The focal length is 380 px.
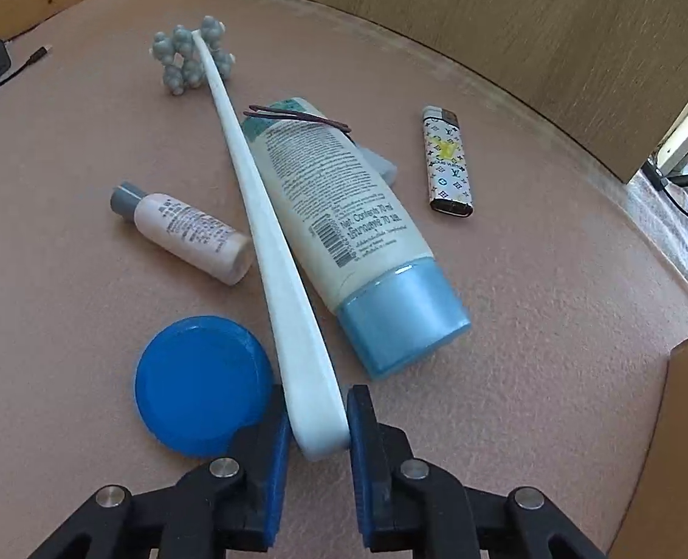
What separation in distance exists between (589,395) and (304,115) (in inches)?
7.16

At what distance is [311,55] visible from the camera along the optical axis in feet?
0.750

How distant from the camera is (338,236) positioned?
0.423ft

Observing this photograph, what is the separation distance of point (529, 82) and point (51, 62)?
0.390m

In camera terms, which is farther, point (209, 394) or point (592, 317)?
point (592, 317)

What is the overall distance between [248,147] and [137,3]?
1.030ft

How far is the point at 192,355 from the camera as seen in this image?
0.108 meters

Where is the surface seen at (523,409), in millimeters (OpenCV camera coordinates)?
(74, 52, 134)

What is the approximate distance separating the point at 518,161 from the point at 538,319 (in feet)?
0.355

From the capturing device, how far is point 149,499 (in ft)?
0.213

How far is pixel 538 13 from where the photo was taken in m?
0.199

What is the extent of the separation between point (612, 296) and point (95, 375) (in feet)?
0.827

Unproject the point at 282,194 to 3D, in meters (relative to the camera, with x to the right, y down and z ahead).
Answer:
(-0.023, -0.033, 0.140)

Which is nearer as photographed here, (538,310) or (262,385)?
(262,385)

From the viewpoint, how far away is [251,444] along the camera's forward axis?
3.34 inches

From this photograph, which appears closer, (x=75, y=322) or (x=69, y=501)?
(x=69, y=501)

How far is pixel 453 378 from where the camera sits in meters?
0.136

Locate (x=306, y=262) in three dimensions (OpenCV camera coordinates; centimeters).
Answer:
(-1.4, -0.6, 13.4)

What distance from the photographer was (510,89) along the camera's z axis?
9.92 inches

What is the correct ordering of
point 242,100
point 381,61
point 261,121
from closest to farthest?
point 261,121, point 242,100, point 381,61

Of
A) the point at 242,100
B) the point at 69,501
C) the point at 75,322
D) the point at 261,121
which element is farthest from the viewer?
the point at 242,100

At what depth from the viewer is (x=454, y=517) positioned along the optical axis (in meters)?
0.061

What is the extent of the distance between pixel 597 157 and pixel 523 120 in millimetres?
71
